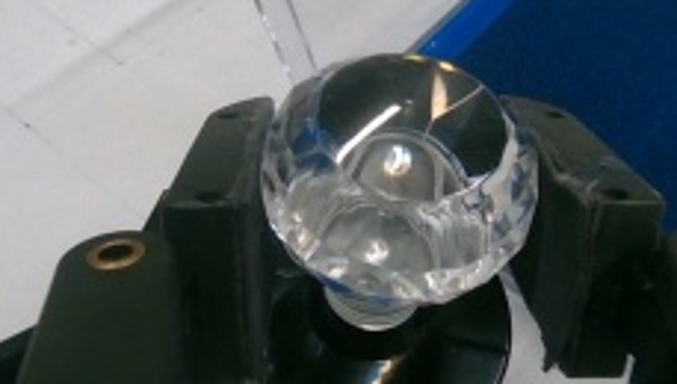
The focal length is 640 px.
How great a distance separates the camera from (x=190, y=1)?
194mm

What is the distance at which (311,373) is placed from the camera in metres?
0.10

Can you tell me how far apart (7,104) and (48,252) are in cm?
4.9

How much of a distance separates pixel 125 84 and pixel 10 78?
3.1cm

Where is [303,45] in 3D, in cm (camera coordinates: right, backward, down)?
(-1.0, -18.4, -4.2)

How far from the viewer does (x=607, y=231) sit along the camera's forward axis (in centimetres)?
7.8

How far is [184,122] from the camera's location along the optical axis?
0.17 m

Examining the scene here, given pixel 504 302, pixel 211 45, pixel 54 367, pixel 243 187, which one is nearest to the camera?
pixel 54 367

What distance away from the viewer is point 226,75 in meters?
0.18

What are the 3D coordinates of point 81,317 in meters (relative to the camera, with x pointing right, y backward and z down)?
(-0.027, -0.068, 0.013)

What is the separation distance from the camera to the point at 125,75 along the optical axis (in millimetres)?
176

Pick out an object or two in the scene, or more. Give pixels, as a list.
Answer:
- stamp (397, 187)

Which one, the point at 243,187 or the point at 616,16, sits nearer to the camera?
the point at 243,187

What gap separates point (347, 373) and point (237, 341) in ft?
0.07

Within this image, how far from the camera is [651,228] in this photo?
7.8 centimetres

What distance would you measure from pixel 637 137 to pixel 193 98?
0.367ft

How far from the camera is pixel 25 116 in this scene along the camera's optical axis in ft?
0.55

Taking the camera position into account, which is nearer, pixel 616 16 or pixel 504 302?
pixel 504 302
